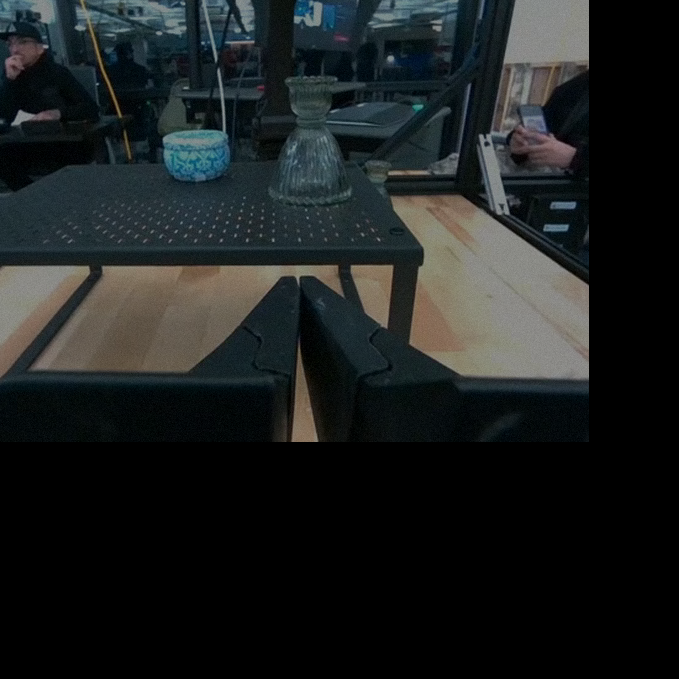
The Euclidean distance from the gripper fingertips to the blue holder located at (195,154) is 28 cm.
